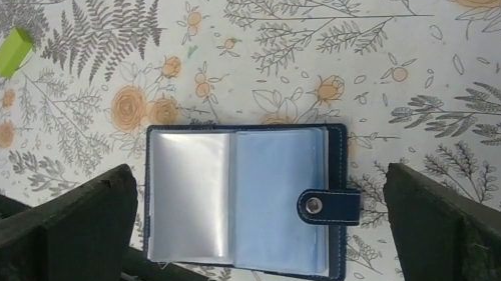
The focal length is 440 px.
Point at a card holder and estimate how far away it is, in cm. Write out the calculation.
Pixel: (191, 230)
Edges: (250, 268), (254, 125)
Apparent span = √((254 - 250)² + (268 - 125)²) = 143 px
True span ≈ 9.9 cm
Depth = focal length × true span / apparent span = 440 × 9.9 / 143 = 30.5 cm
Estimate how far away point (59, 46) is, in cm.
43.0
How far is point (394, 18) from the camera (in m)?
0.28
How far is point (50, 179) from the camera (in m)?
0.42
